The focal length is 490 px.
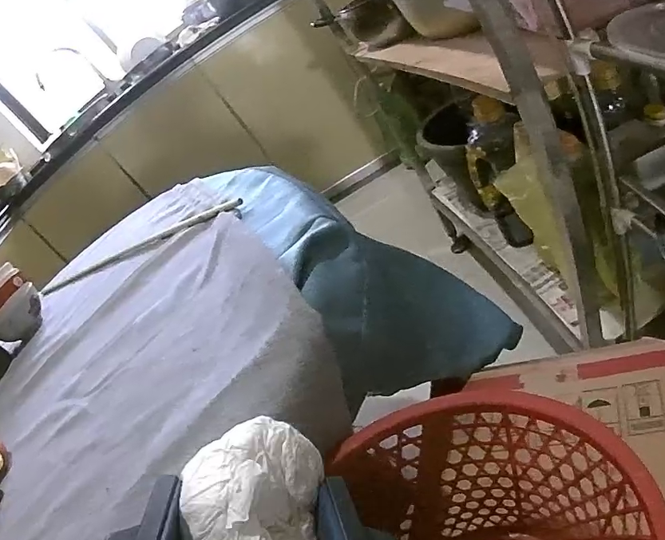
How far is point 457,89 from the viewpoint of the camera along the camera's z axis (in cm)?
96.1

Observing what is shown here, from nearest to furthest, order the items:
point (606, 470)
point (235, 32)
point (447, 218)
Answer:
point (606, 470) < point (447, 218) < point (235, 32)

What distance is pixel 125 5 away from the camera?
1.846 metres

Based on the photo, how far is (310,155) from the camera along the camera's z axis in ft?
5.663

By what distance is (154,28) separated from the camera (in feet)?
5.245

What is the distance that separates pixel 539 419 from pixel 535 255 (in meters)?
0.652

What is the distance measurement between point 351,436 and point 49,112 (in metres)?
2.334

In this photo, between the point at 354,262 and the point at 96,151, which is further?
the point at 96,151

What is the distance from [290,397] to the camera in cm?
28.4

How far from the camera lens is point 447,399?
290 mm

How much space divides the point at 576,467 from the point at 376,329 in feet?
0.607

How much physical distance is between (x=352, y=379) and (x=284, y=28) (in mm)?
1472

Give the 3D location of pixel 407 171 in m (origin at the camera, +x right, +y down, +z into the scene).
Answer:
(0.276, -0.360, 1.743)

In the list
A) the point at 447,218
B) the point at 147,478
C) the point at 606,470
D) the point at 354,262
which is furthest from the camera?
the point at 447,218

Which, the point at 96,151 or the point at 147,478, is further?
the point at 96,151

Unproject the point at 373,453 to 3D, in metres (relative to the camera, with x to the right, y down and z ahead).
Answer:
(0.028, 0.115, 0.296)

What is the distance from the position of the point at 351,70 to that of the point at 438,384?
54.72 inches

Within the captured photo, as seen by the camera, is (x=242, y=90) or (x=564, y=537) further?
(x=242, y=90)

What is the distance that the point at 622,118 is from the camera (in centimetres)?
62.9

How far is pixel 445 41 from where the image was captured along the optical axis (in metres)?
0.709

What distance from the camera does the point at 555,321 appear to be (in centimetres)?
74.3

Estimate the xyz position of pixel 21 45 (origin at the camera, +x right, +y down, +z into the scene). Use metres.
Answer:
(-1.356, -1.133, 1.787)

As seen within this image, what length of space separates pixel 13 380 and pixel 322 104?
4.435 feet
